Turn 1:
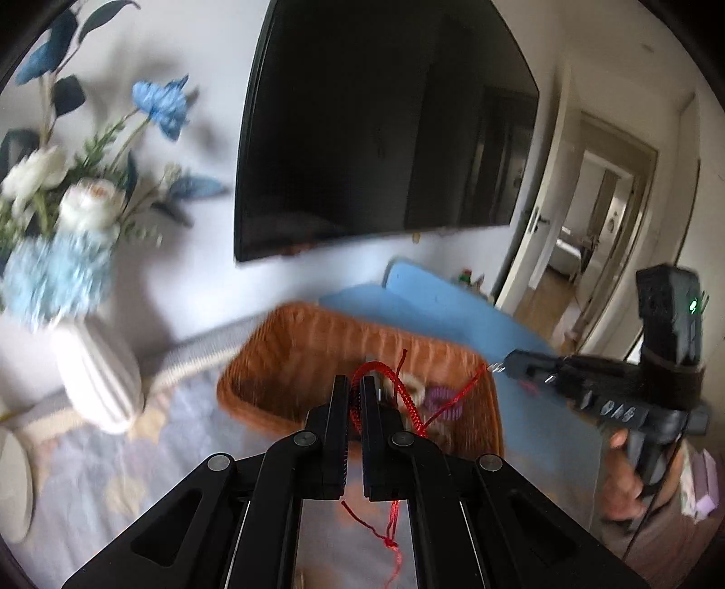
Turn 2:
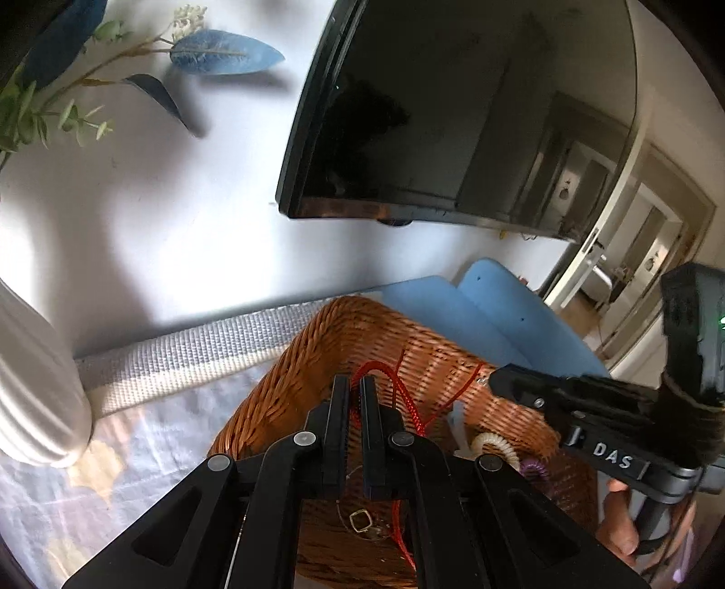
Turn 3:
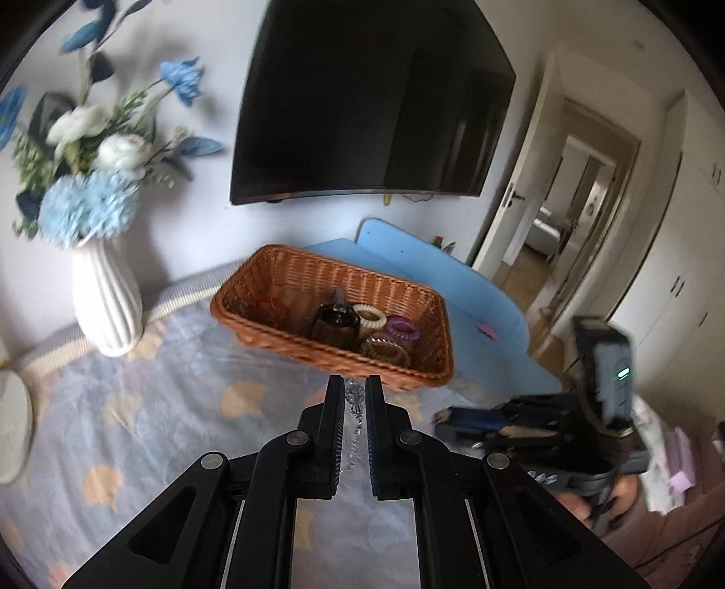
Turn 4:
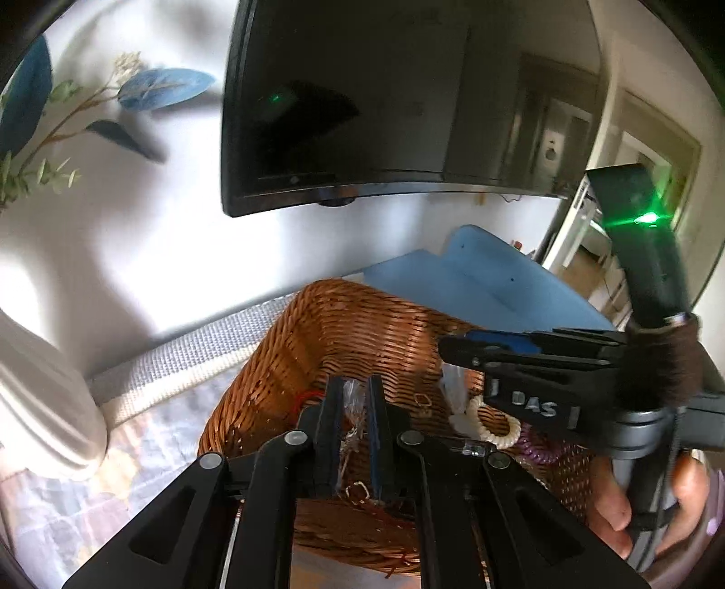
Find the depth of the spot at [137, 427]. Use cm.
15.5 centimetres
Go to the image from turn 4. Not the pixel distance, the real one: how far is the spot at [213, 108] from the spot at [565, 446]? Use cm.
39.6 centimetres
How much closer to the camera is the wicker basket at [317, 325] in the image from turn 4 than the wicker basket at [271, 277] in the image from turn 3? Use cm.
19.5 centimetres
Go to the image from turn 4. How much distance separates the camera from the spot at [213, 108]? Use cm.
13.8 centimetres
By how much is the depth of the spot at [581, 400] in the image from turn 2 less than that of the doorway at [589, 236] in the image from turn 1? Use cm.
333.9 centimetres
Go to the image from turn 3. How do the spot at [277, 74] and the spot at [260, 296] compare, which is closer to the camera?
the spot at [277, 74]
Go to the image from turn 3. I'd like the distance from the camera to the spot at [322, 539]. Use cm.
18.3 centimetres
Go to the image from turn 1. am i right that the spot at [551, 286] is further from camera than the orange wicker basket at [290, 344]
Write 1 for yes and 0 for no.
1
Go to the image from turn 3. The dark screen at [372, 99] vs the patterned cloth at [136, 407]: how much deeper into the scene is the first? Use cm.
10.9 centimetres
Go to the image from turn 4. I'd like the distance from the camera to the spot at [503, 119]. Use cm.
18.4 centimetres
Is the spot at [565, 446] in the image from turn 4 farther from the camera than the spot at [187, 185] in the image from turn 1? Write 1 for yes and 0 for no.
0
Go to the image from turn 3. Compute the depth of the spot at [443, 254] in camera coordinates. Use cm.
53.4 centimetres
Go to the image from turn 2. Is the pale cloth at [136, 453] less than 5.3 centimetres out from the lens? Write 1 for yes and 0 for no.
0
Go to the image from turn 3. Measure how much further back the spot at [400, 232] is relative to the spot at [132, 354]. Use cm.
31.5 centimetres
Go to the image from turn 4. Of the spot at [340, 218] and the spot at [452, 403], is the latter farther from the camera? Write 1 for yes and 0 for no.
0
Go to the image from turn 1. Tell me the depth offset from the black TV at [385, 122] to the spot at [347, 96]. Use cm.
-5.0 centimetres
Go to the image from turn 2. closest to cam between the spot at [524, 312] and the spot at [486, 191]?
the spot at [486, 191]
